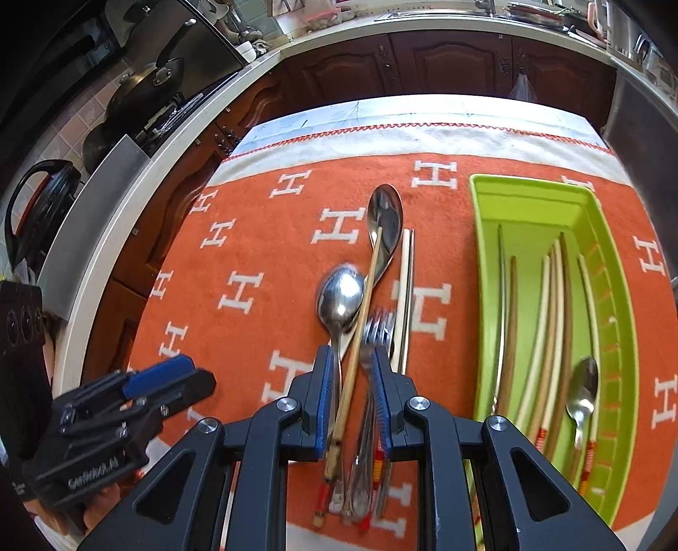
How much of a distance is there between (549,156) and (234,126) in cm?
66.0

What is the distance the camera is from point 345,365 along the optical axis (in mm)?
185

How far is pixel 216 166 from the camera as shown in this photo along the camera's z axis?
0.497 m

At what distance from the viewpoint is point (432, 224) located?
0.217 meters

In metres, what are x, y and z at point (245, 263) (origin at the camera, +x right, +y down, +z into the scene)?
(-0.115, -0.031, 0.265)

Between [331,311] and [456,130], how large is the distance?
274 mm

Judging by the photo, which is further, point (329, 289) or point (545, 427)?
point (329, 289)

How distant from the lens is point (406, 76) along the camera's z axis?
58.7cm

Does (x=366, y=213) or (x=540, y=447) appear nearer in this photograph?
(x=540, y=447)

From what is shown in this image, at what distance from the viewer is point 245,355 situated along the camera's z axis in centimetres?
21.7

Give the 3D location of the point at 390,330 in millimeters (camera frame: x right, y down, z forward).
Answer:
(27, 27, 177)

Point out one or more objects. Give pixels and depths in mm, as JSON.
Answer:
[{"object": "green tray", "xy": [530, 195], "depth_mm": 165}, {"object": "smaller metal spoon", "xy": [340, 295], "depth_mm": 201}, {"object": "fork", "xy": [378, 329], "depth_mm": 178}, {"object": "large metal spoon", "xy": [384, 212], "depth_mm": 206}, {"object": "wooden chopstick", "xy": [368, 293], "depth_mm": 189}, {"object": "orange cloth", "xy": [263, 237], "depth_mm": 273}]

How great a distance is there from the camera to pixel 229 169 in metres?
0.380

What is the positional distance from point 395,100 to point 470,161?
0.215 metres

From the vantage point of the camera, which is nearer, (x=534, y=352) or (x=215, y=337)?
(x=534, y=352)

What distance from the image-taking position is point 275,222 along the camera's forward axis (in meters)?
0.277

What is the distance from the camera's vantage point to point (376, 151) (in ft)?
0.928

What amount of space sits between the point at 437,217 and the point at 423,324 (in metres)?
0.101
